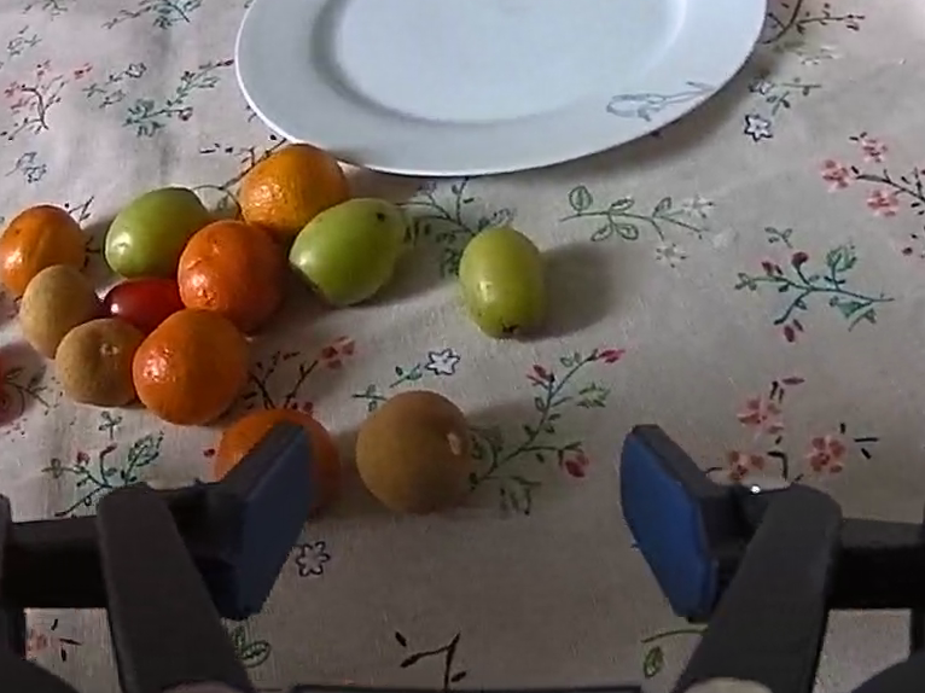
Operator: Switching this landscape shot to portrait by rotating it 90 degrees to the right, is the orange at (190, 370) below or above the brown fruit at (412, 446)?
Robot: above
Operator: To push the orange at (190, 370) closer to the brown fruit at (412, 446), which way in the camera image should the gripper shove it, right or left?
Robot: right
